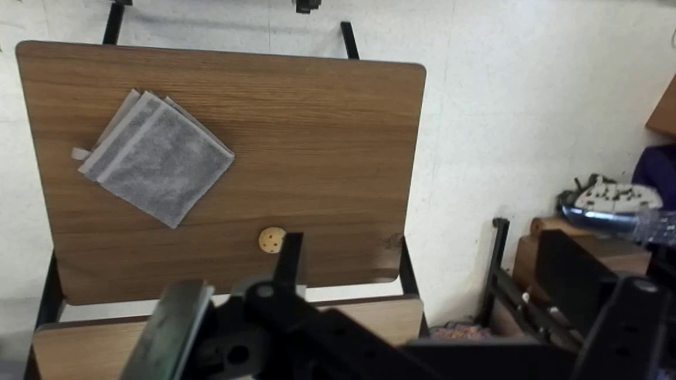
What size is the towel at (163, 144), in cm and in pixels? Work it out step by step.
Actual size: about 17.9 cm
Opposite edges: (118, 197), (190, 114)
Apparent size = sqrt((190 - 118)^2 + (197 - 114)^2) = 110 px
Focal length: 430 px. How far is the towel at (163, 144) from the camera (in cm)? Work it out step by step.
Distance = focal length * actual size / apparent size = 430 * 17.9 / 110 = 70.0 cm
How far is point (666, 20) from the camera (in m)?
1.652
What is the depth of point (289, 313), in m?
0.103
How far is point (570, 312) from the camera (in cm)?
13.9
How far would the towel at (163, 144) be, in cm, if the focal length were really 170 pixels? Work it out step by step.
Distance = focal length * actual size / apparent size = 170 * 17.9 / 110 = 27.7 cm
